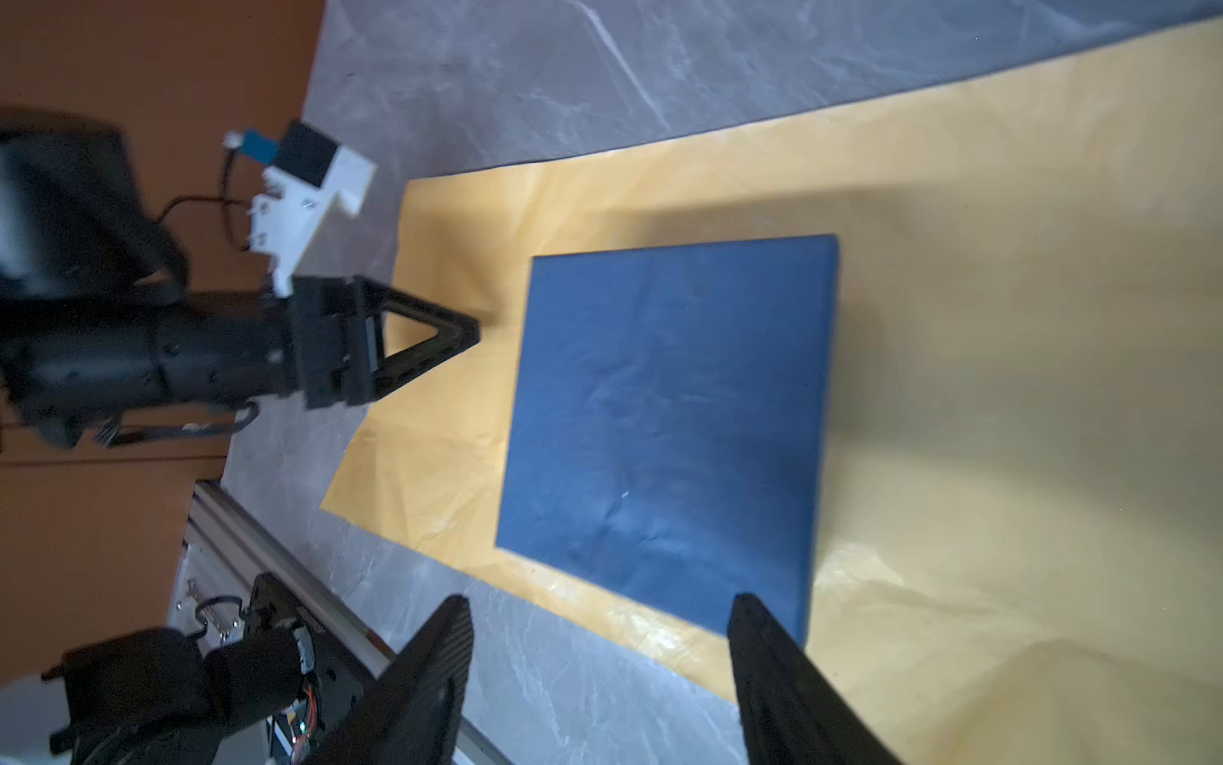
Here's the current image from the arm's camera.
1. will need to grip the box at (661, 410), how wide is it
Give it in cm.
13.2 centimetres
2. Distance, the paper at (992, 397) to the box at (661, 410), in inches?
5.4 inches
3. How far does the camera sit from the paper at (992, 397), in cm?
17.6 centimetres
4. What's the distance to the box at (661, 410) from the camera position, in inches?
6.8 inches
